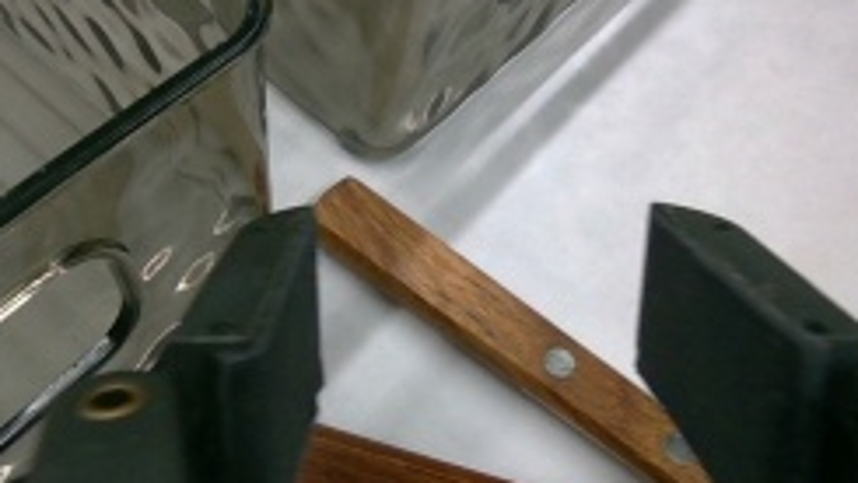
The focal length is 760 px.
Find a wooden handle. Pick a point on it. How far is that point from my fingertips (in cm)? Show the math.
Where the fingertips would meet: at (484, 261), depth ≈ 11.4 cm
Wooden handle: at (411, 267), depth ≈ 15.7 cm
Ahead = object depth − fingertip depth = 15.7 − 11.4 = 4.3 cm
Right of the fingertips ≈ -1.1 cm
Down from the fingertips ≈ 0.4 cm
Total distance = √(ahead² + right² + down²) = √(4.3² + (-1.1)² + 0.4²) = 4.5 cm
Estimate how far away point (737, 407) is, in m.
0.079
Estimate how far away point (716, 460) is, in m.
0.084
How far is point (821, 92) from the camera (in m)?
0.213
